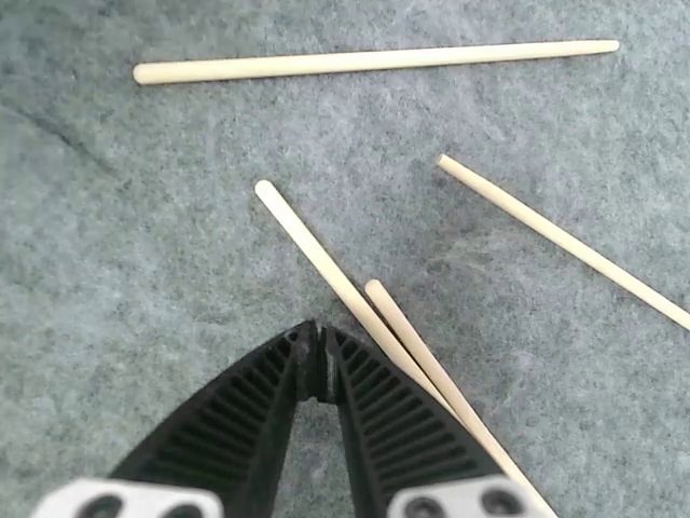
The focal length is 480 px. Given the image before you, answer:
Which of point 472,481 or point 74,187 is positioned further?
point 74,187

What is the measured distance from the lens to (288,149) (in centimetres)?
15.8

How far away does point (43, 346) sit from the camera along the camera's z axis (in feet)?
0.41

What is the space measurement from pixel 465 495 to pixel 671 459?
168 mm

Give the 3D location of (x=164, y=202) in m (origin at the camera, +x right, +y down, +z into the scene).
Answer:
(-0.055, -0.017, 0.141)

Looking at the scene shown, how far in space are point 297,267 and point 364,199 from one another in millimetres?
34

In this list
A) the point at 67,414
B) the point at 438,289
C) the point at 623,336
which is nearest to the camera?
the point at 67,414

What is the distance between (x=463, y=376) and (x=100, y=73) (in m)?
0.15

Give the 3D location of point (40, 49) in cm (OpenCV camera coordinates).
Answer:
(-8.8, -5.9, 13.6)

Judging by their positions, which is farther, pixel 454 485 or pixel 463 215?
pixel 463 215

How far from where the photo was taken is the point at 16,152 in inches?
5.09

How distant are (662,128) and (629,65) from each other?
3.3 centimetres

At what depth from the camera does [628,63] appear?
0.721 feet

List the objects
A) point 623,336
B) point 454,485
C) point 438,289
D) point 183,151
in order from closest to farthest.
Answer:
point 454,485, point 183,151, point 438,289, point 623,336

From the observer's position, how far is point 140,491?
2.81 inches

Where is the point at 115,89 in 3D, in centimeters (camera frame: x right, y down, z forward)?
(-7.0, -4.9, 14.1)

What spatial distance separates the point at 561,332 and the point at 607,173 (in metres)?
0.07

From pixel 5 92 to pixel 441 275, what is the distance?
0.460 ft

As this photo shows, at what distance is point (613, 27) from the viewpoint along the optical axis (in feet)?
0.72

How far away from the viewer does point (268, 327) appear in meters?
0.15

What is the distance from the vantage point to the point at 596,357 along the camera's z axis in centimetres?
18.8

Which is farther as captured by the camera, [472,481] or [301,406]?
[301,406]

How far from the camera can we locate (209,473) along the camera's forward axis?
0.273ft
